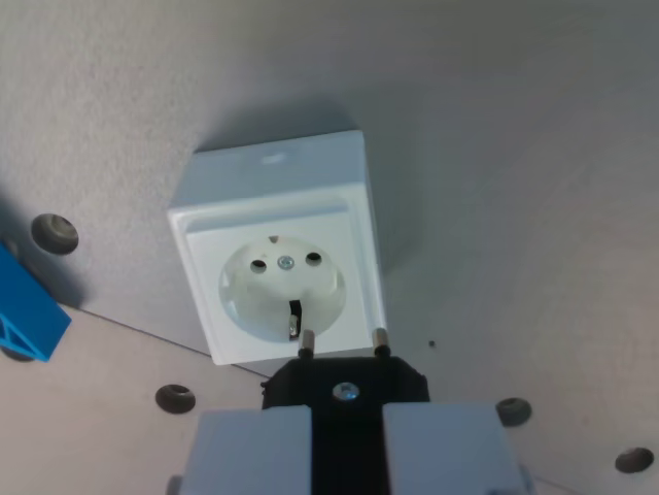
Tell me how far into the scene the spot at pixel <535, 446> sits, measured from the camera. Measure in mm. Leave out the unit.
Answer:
296
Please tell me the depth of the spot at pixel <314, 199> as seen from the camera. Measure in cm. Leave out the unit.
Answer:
18.6
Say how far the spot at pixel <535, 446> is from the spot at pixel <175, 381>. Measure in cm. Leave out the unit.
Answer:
16.8
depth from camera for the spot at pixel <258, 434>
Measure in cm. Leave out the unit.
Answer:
10.2
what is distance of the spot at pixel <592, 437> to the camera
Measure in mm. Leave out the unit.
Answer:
293
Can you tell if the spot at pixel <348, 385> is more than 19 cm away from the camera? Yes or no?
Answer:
No.
